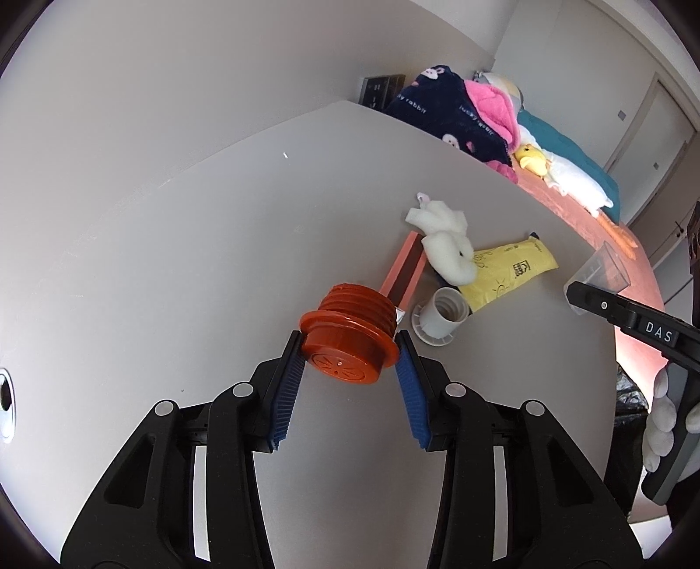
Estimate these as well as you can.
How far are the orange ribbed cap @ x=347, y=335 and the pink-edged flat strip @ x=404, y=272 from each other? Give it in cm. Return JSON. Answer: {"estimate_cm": 7.7}
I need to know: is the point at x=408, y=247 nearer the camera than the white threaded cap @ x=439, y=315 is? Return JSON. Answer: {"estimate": false}
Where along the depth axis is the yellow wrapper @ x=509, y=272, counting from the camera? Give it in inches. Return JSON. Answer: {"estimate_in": 7.4}
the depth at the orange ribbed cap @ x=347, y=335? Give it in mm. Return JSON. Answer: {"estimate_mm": 98}
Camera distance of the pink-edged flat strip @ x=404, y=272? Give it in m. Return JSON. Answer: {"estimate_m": 0.163}
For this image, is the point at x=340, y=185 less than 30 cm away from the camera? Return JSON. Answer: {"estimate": true}
